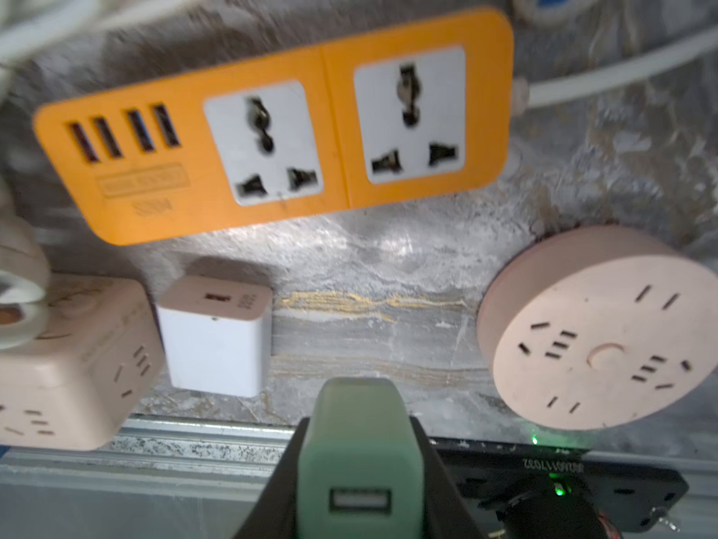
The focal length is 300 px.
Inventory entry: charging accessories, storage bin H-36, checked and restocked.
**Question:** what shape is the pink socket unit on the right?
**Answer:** It's round, like a short cylinder.

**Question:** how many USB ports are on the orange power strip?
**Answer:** There are four USB ports on it.

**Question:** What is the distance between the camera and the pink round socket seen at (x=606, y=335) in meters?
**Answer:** Approx. 0.134 m

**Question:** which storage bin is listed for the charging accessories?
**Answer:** The entry lists bin H-36.

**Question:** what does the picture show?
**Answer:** A wrist-camera view of a grey marbled surface with an orange power strip, a small white charger, pink socket units and a green-tipped gripper at the bottom edge.

